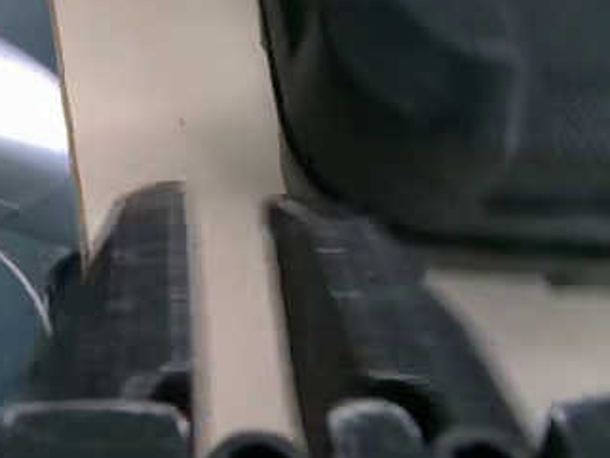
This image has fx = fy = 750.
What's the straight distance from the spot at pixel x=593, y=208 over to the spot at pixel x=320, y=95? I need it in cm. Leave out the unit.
5.0
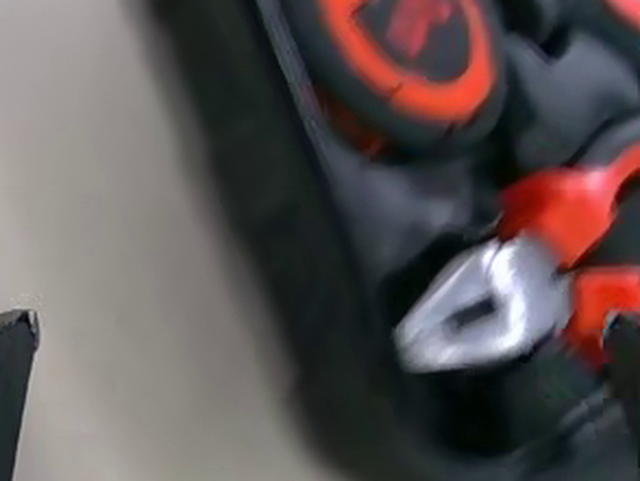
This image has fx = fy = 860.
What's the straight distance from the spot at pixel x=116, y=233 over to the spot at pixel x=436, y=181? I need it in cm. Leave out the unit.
6.2
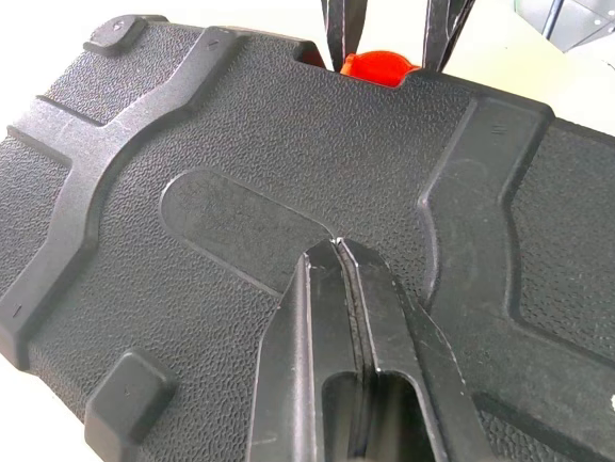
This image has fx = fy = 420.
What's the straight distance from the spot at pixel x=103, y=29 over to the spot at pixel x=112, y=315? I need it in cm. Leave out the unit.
12.0
